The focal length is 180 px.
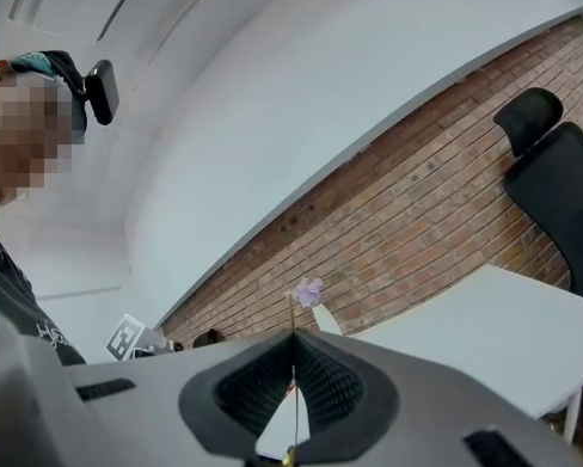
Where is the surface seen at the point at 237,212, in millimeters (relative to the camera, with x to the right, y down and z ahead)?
(-297, -119, 964)

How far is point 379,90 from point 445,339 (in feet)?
2.999

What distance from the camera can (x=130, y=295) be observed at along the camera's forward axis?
1.983 m

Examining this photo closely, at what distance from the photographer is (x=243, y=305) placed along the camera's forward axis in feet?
3.731

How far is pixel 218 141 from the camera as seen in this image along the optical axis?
1.086m

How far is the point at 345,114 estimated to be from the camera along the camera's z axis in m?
0.671

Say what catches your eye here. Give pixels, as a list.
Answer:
- spoon handle (289,456)

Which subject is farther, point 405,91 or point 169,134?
point 169,134

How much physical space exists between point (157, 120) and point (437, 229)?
2.556m

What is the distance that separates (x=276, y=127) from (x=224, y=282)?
41.62 inches

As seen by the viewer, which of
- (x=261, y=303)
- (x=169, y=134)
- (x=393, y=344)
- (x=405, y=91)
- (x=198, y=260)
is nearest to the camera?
(x=393, y=344)

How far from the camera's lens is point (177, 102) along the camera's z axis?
58.74 inches

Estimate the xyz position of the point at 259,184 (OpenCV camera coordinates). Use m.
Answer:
(-0.159, -0.246, 0.886)

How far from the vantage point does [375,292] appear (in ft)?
2.386

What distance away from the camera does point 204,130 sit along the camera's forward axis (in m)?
1.181

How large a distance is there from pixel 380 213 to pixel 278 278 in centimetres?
62.8

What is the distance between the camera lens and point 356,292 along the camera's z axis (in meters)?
0.770

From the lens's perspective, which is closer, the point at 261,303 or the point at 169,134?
the point at 261,303
